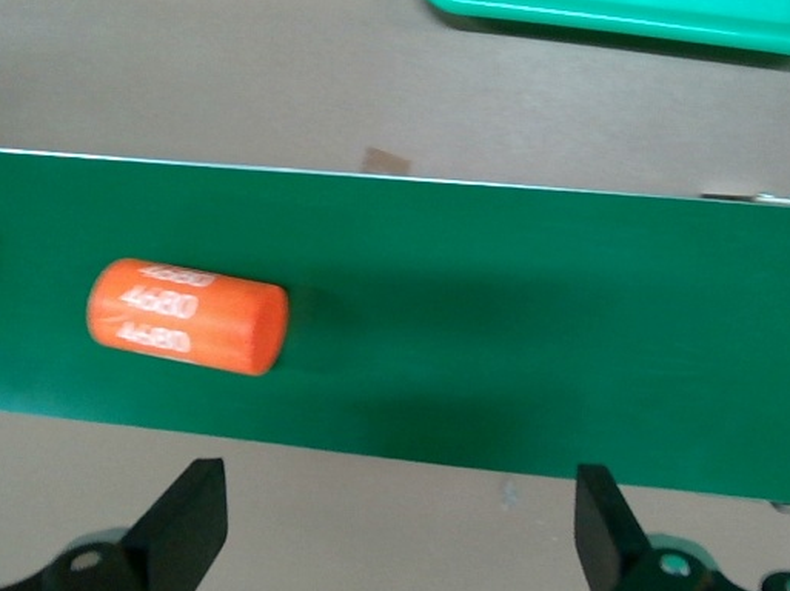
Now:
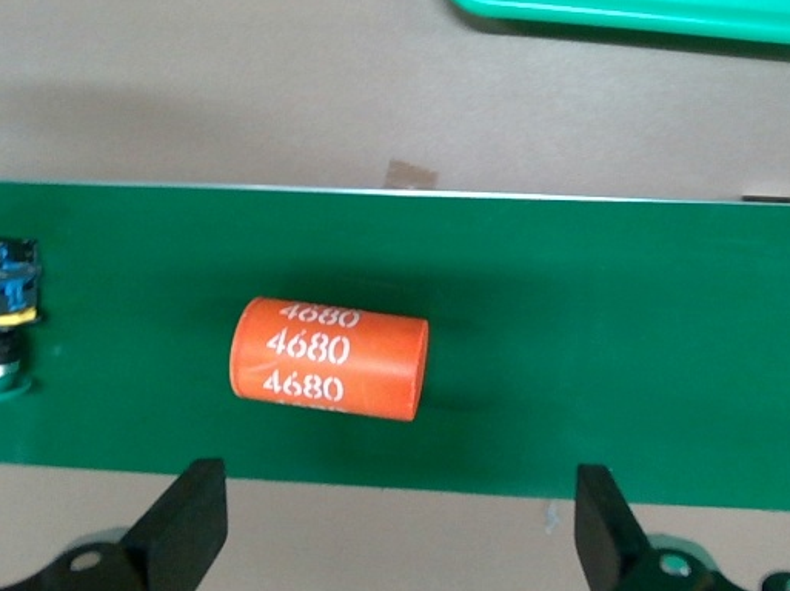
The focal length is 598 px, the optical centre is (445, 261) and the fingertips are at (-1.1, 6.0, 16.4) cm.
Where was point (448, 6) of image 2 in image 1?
[425, 4]
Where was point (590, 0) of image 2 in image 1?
[559, 1]
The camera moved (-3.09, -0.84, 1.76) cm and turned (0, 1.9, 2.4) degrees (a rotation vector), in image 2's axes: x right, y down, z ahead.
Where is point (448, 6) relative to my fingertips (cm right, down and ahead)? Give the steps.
Same point in image 1: (425, 4)
Lens distortion: small
Without the rotation = (425, 4) rotated by (0, -1.9, -2.4) degrees = (394, 5)
Disparity in x = 394 − 448 = -54 px
Pixels from centre = 394 − 445 = -51 px
Depth = (focal length × move right − pixels from centre × move ahead) / disparity = (598 × (-3.09) − (-51) × 1.76) / (-54) = (-1847.82 − (-89.76)) / (-54) = -1758.06 / (-54) = 32.6 cm
Right of the camera = (x − centre x) × depth / focal length = (448 − 445) × 32.6 / 598 = 0.2 cm
Down from the camera = (y − centre y) × depth / focal length = (6 − 261) × 32.6 / 598 = -13.9 cm
Offset = (right, down, depth) − fingertips = (0.2, -13.9, 32.6) − (-1.1, 6.0, 16.4) = (1.3, -19.9, 16.2) cm
Would the fingertips close on that exact spot? no
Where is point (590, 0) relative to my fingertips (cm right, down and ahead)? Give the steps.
Same point in image 1: (559, 1)
Lens distortion: small
Without the rotation = (559, 1) rotated by (0, -1.9, -2.4) degrees = (528, -2)
Disparity in x = 528 − 590 = -62 px
Pixels from centre = 528 − 445 = 83 px
Depth = (focal length × move right − pixels from centre × move ahead) / disparity = (598 × (-3.09) − 83 × 1.76) / (-62) = (-1847.82 − 146.08) / (-62) = -1993.9 / (-62) = 32.2 cm
Right of the camera = (x − centre x) × depth / focal length = (590 − 445) × 32.2 / 598 = 7.8 cm
Down from the camera = (y − centre y) × depth / focal length = (0 − 261) × 32.2 / 598 = -14.1 cm
Offset = (right, down, depth) − fingertips = (7.8, -14.1, 32.2) − (-1.1, 6.0, 16.4) = (8.9, -20.1, 15.8) cm
Would the fingertips close on that exact spot? no
